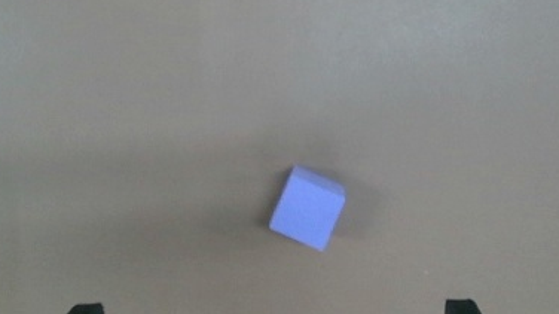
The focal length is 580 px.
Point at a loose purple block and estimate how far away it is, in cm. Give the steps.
Position in the image: (308, 207)
Endpoints: (279, 195), (338, 220)
Size in the image = sqrt((338 - 279)^2 + (220 - 195)^2) = 64 px
True size ≈ 6.5 cm
Distance from the camera = focal length * true size / size in the image = 580 * 6.5 / 64 = 58.9 cm
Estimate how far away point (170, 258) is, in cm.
64.8
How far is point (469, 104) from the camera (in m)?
0.633
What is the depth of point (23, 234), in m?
0.647
